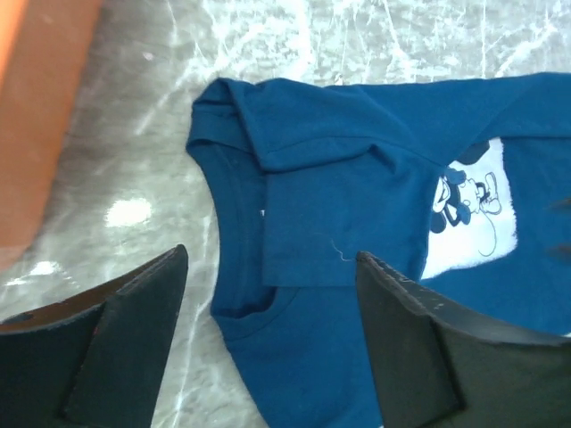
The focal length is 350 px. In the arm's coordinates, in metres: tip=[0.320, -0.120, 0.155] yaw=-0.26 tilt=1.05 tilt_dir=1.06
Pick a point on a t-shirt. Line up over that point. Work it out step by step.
T-shirt: pixel (441, 177)
Spot straight below the gripper: (204, 256)
Offset right in the image ≈ 0.246 m
Offset up in the image ≈ 0.087 m
Image right, in the arm's axes = (cos(yaw), sin(yaw)) = (cos(-0.26), sin(-0.26)) = (0.966, -0.257)
Image up, in the arm's axes = (-sin(yaw), cos(yaw)) = (0.257, 0.966)
Move = offset right × image right + offset up × image up = 0.246 × (0.966, -0.257) + 0.087 × (0.257, 0.966) = (0.260, 0.021) m
Target = tip + move = (0.320, -0.120) + (0.260, 0.021) = (0.580, -0.099) m
Length of the move = √(0.260² + 0.021²) = 0.261 m
Lined up already (within 0.02 m)? 0.261 ≥ 0.02, so no
